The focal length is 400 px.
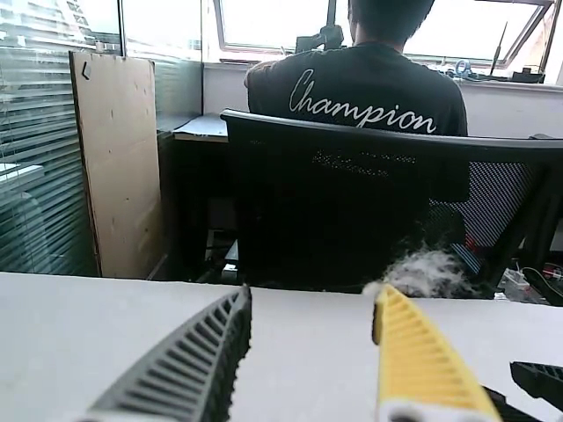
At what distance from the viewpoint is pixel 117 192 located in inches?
41.38

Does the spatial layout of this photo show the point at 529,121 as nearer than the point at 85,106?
No

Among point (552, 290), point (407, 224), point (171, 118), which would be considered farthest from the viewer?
point (552, 290)

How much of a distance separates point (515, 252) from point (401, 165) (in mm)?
274

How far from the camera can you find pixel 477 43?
6.658 feet

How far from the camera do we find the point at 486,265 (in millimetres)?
650

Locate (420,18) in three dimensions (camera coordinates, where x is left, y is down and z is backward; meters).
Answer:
(-0.260, -0.365, -0.748)

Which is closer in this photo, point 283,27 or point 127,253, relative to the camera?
point 127,253

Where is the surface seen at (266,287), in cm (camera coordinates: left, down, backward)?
(2.6, 12.9, -68.0)

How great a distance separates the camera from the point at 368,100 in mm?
737

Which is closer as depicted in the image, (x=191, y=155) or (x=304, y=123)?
(x=304, y=123)

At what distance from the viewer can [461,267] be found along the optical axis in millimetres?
651

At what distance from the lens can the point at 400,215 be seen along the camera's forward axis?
570 mm

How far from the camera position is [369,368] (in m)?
0.351

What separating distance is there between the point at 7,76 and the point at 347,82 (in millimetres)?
612

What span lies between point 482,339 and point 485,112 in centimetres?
183.3

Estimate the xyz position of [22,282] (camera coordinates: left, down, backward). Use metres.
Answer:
(0.293, 0.080, -0.448)

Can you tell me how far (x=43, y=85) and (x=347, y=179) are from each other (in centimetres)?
65.6

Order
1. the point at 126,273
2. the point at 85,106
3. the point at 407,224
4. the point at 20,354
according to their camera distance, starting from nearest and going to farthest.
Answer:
the point at 20,354
the point at 407,224
the point at 85,106
the point at 126,273

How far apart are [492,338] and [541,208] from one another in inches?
10.02

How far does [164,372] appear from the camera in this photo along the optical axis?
0.281 feet

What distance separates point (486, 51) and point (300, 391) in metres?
2.228

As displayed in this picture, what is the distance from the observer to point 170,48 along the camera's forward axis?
4.702ft
